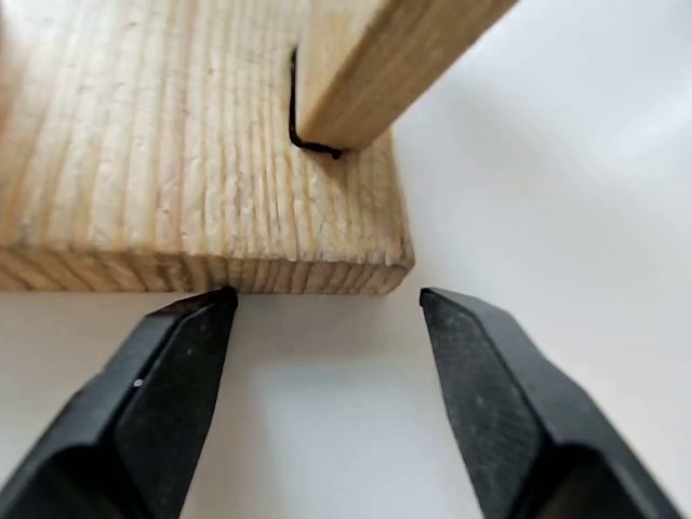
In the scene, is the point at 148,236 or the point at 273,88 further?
the point at 273,88

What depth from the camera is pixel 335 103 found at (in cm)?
7.9

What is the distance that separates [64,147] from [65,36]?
40 millimetres

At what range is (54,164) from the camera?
75mm

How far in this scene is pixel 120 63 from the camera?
0.296 feet

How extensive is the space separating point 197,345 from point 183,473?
26mm

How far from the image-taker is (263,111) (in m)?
0.098

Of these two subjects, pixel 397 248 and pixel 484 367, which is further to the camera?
pixel 397 248

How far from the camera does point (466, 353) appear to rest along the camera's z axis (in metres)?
0.073

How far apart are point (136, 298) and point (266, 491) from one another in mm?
62

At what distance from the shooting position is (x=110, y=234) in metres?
0.074

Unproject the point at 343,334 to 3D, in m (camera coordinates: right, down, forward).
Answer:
(0.002, 0.018, 0.102)

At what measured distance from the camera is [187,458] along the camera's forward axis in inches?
2.70

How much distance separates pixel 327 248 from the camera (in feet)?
0.286

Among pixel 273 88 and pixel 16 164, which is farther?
pixel 273 88

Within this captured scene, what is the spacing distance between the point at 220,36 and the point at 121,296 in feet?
0.281

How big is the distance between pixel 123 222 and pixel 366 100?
0.206 ft

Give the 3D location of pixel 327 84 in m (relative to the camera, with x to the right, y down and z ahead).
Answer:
(-0.002, -0.045, 0.076)

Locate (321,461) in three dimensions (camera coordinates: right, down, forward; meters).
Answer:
(-0.004, 0.048, 0.087)

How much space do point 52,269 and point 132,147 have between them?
3.5 centimetres

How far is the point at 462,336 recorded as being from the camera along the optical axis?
0.246 feet
